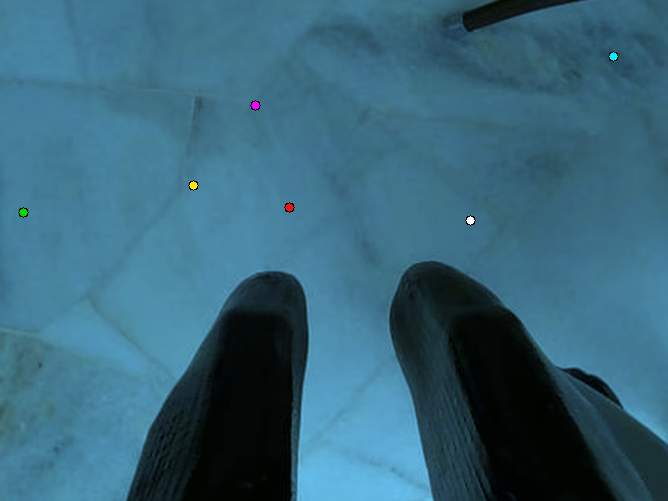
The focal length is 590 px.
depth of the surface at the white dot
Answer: 0.656 metres from the camera.
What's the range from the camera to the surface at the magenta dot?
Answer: 0.690 metres from the camera.
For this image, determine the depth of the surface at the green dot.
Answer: The depth is 0.732 metres.
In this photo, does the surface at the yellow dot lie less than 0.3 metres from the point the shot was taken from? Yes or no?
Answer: No.
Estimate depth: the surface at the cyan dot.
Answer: That's 0.642 metres.
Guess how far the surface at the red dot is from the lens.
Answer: It's 0.684 metres away.
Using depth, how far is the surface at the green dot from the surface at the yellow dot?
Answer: Approximately 0.233 metres.
